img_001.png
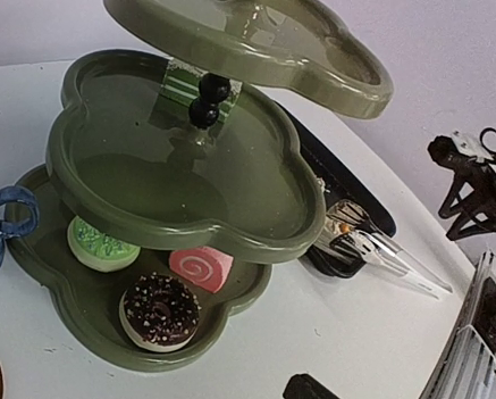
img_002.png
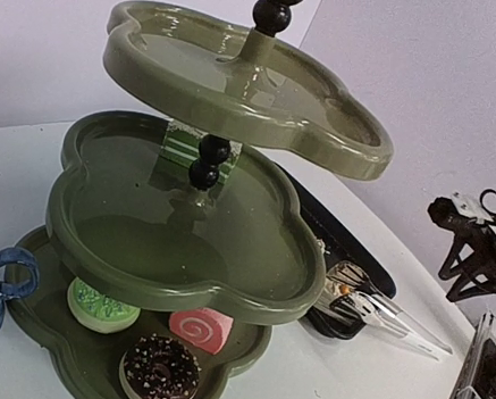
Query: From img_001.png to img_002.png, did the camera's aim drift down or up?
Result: up
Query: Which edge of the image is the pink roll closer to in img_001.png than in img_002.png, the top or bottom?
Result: top
